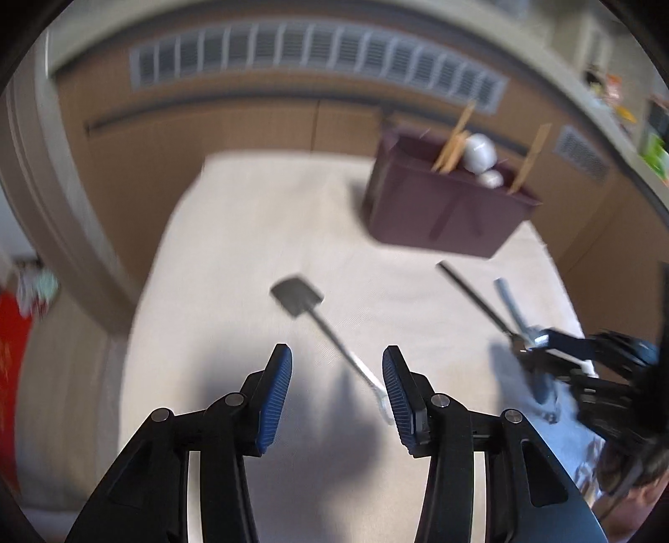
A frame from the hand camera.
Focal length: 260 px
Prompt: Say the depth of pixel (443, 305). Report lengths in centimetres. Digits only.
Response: 23.3

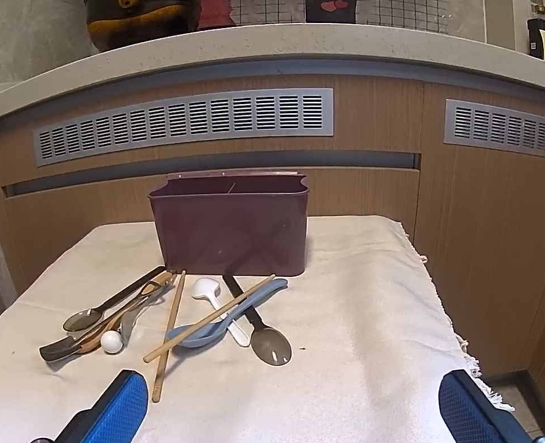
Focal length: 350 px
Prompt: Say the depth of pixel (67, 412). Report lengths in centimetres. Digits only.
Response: 21.2

